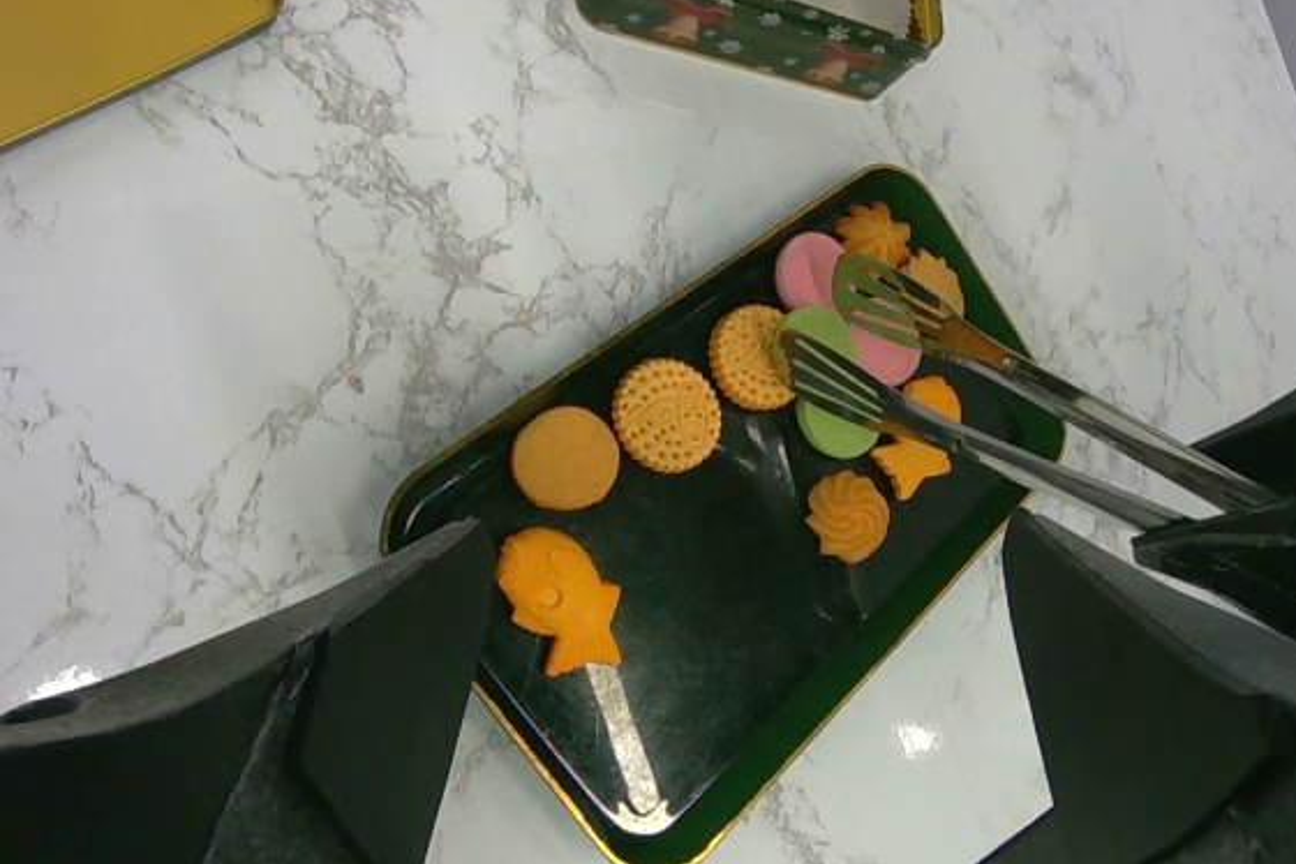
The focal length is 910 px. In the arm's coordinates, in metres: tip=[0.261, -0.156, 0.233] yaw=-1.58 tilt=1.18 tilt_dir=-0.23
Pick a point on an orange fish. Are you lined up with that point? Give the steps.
Orange fish: pixel (557, 592)
Going straight down, the gripper lands at: (481, 604)
Gap right in the picture ≈ 0.024 m
Gap up in the picture ≈ 0.004 m
Picture right, in the arm's axes = (cos(yaw), sin(yaw)) = (cos(-1.58), sin(-1.58)) = (-0.009, -1.000)
Picture up, in the arm's axes = (-sin(yaw), cos(yaw)) = (1.000, -0.009)
Move = gap right · picture right + gap up · picture up = 0.024 · (-0.009, -1.000) + 0.004 · (1.000, -0.009) = (0.004, -0.024) m
New position = tip + move = (0.261, -0.156) + (0.004, -0.024) = (0.265, -0.180) m
Length of the move = √(0.004² + (-0.024)²) = 0.024 m
Lined up (within 0.02 m)? 0.024 ≥ 0.02, so no
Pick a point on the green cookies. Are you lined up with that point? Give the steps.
Green cookies: pixel (830, 426)
Going straight down, the gripper lands at: (481, 604)
Gap right in the picture ≈ 0.149 m
Gap up in the picture ≈ 0.083 m
Picture right, in the arm's axes = (cos(yaw), sin(yaw)) = (cos(-1.58), sin(-1.58)) = (-0.009, -1.000)
Picture up, in the arm's axes = (-sin(yaw), cos(yaw)) = (1.000, -0.009)
Move = gap right · picture right + gap up · picture up = 0.149 · (-0.009, -1.000) + 0.083 · (1.000, -0.009) = (0.082, -0.150) m
New position = tip + move = (0.261, -0.156) + (0.082, -0.150) = (0.343, -0.306) m
Length of the move = √(0.082² + (-0.150)²) = 0.171 m
Lined up (within 0.02 m)? 0.171 ≥ 0.02, so no
